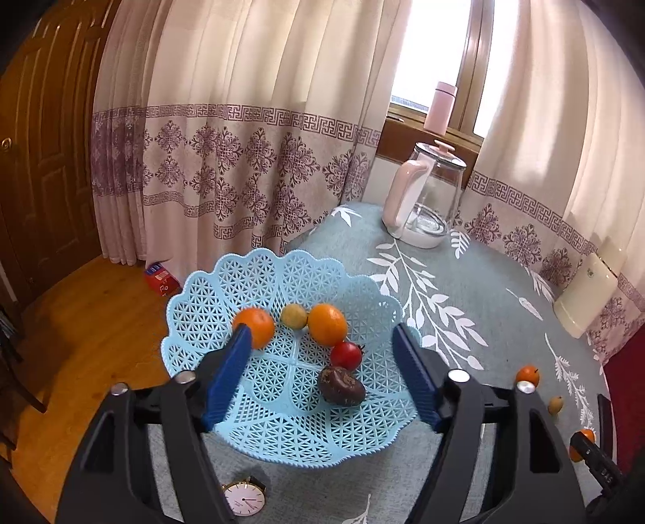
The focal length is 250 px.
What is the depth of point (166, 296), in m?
1.105
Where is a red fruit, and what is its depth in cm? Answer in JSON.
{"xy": [346, 355], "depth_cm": 21.5}
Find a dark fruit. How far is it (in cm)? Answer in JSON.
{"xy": [339, 388], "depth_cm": 17.6}
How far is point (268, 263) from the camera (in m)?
0.264
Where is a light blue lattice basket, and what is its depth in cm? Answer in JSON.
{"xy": [278, 417], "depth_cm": 16.9}
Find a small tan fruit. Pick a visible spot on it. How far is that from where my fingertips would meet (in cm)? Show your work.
Where the fingertips would meet: pixel (319, 329), depth ≈ 13.1 cm
Small tan fruit: pixel (294, 315), depth ≈ 24.4 cm
Ahead = object depth - fingertip depth = 24.4 - 13.1 = 11.3 cm
Right of the fingertips ≈ -2.5 cm
Down from the fingertips ≈ 1.7 cm
Distance = sqrt(ahead^2 + right^2 + down^2) = sqrt(11.3^2 + (-2.5)^2 + 1.7^2) = 11.7 cm
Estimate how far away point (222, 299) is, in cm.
22.6
